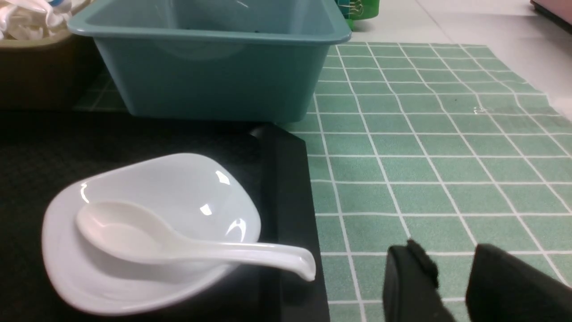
Distance of the plate at (196, 183) from the lens? Give it in millimeters. No need to be exact.
Answer:
294
If I drew a straight line from pixel (179, 80) to the plate at (196, 183), how long would it be? Give it in millimeters. No need to be exact.
Answer:
108
Any idea how far pixel (106, 231) is from pixel (431, 133)? Give it in millimeters. No need to be exact.
Answer:
320
Let me know the depth of pixel (92, 56). Give it in millimeters. No need to be exact.
Answer:
417
how far is it pixel (92, 56) to pixel (268, 25)
Give it in millimeters. No need to be exact.
Answer:
258
Guess how far pixel (340, 203) is from the lens. Give it in millimeters. No need to be exact.
Answer:
330
